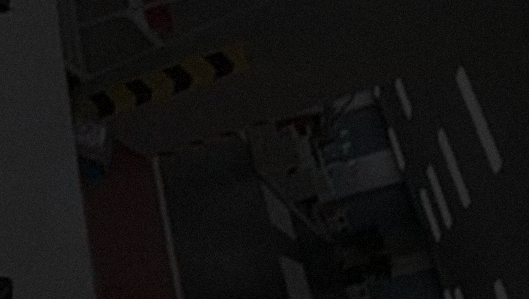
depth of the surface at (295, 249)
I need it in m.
It's about 8.13 m away.
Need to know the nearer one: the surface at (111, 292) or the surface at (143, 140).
That's the surface at (111, 292).
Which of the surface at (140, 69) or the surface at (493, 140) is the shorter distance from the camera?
Looks like the surface at (140, 69).
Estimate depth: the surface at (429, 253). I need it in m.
14.95 m.
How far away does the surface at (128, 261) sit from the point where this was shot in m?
Somewhere near 2.56 m.
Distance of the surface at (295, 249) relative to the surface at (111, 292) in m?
About 6.01 m apart.
